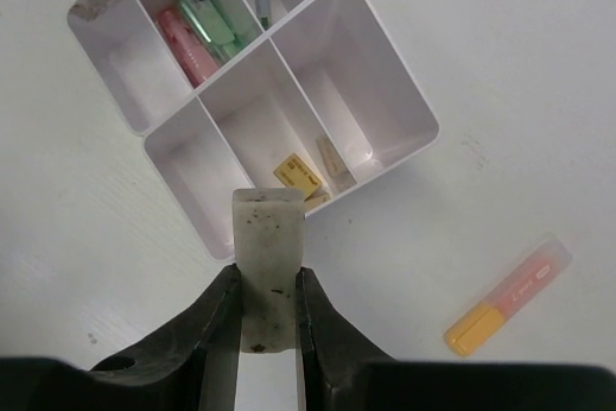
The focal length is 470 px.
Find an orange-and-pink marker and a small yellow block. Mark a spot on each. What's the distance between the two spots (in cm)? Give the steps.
Orange-and-pink marker: pixel (508, 296), depth: about 36.6 cm
Small yellow block: pixel (298, 175), depth: about 35.0 cm
Difference in the image plane: about 19.1 cm
Depth difference = 36.6 - 35.0 = 1.6 cm
Total distance = sqrt(difference in the image plane^2 + depth difference^2) = sqrt(19.1^2 + 1.6^2) = 19.2 cm
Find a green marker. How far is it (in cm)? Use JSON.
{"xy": [208, 20], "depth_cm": 34.2}
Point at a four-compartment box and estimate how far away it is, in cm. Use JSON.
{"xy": [410, 118], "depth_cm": 26.0}
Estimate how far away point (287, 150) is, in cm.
36.1
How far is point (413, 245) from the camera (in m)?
0.37
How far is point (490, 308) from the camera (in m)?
0.36
